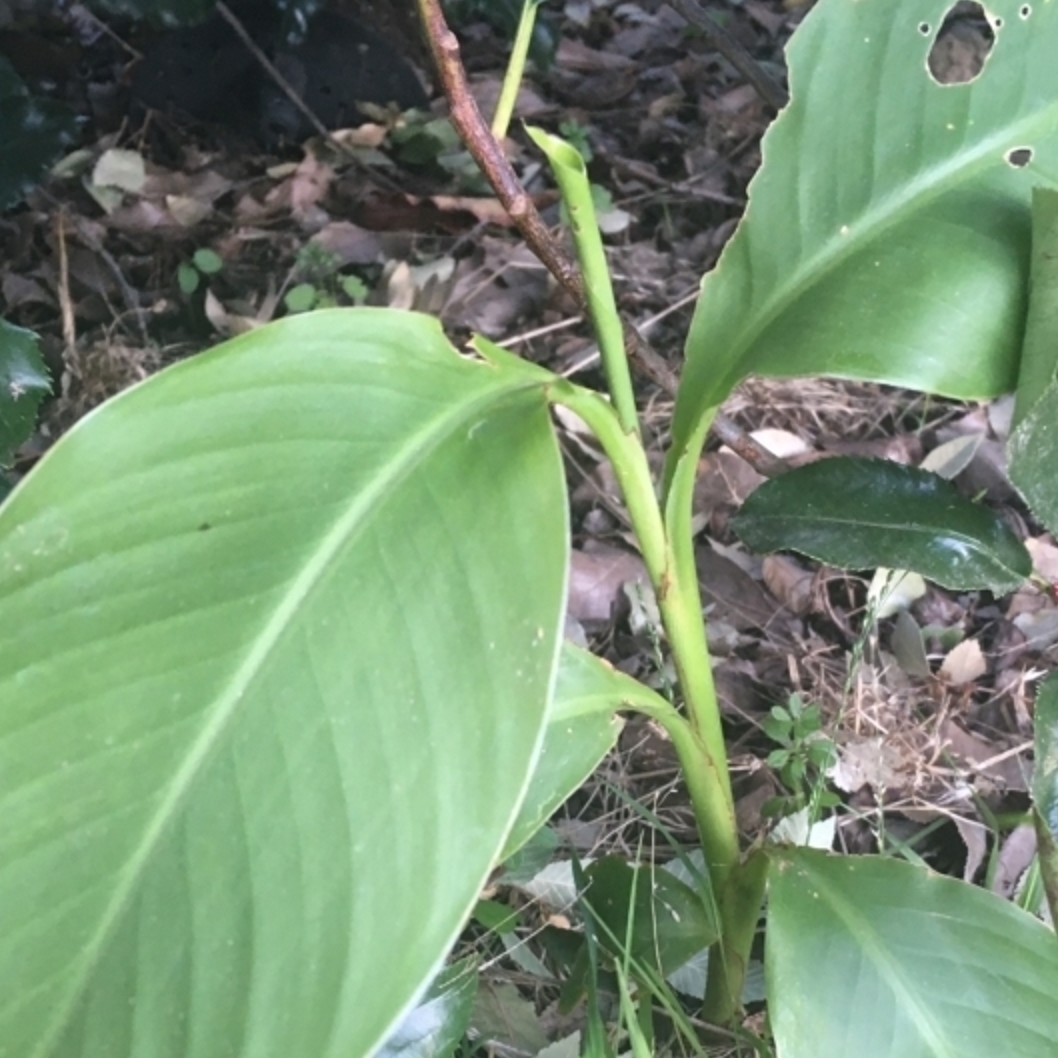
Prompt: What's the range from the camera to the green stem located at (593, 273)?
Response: The green stem located at (593, 273) has a depth from the camera of 47.9 cm.

